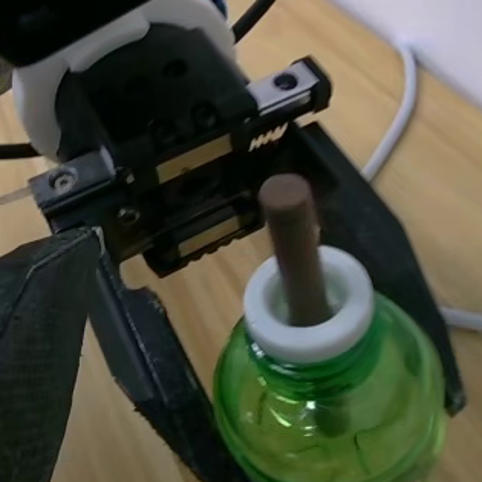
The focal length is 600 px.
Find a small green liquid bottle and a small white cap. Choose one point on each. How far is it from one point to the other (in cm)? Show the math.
Small green liquid bottle: pixel (329, 409), depth: about 10.6 cm
Small white cap: pixel (299, 345), depth: about 9.6 cm
Gap across the image: about 1.5 cm
Depth gap = 10.6 - 9.6 = 1.0 cm
Total distance = sqrt(gap across the image^2 + depth gap^2) = sqrt(1.5^2 + 1.0^2) = 1.8 cm
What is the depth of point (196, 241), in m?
0.164
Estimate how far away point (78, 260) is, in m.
0.090
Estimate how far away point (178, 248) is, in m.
0.163
